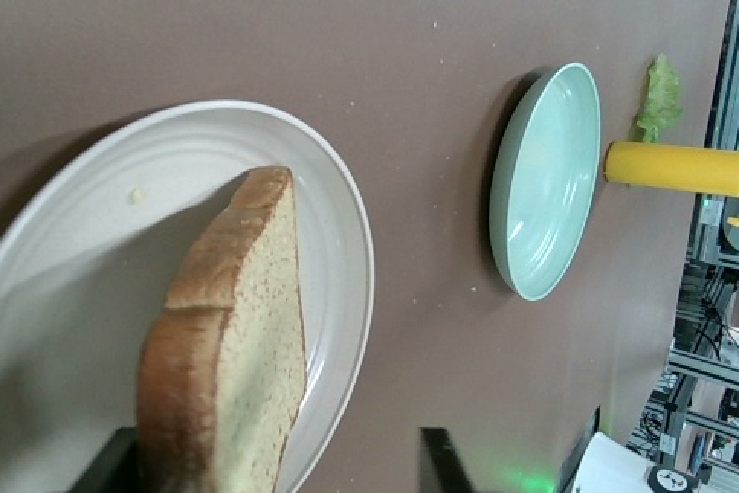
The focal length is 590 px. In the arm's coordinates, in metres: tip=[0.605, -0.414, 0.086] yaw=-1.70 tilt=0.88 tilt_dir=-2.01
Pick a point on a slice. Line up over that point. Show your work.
Slice: at (232, 374)
Going straight down, the gripper lands at: (249, 429)
Gap right in the picture ~ -0.011 m
Gap up in the picture ~ 0.027 m
Picture right, in the arm's axes = (cos(yaw), sin(yaw)) = (cos(-1.70), sin(-1.70)) = (-0.129, -0.992)
Picture up, in the arm's axes = (-sin(yaw), cos(yaw)) = (0.992, -0.129)
Move = gap right * picture right + gap up * picture up = -0.011 * (-0.129, -0.992) + 0.027 * (0.992, -0.129) = (0.028, 0.007) m
Target = tip + move = (0.605, -0.414) + (0.028, 0.007) = (0.633, -0.407) m
Length of the move = sqrt(0.028**2 + 0.007**2) = 0.029 m
Already lined up (within 0.02 m)? 0.029 >= 0.02, so no
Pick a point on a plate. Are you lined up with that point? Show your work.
Plate: at (89, 296)
Going straight down, the gripper lands at: (249, 429)
Gap right in the picture ~ -0.005 m
Gap up in the picture ~ 0.022 m
Picture right, in the arm's axes = (cos(yaw), sin(yaw)) = (cos(-1.70), sin(-1.70)) = (-0.129, -0.992)
Picture up, in the arm's axes = (-sin(yaw), cos(yaw)) = (0.992, -0.129)
Move = gap right * picture right + gap up * picture up = -0.005 * (-0.129, -0.992) + 0.022 * (0.992, -0.129) = (0.022, 0.002) m
Target = tip + move = (0.605, -0.414) + (0.022, 0.002) = (0.627, -0.412) m
Length of the move = sqrt(0.022**2 + 0.002**2) = 0.022 m
Lined up (within 0.02 m)? 0.022 >= 0.02, so no
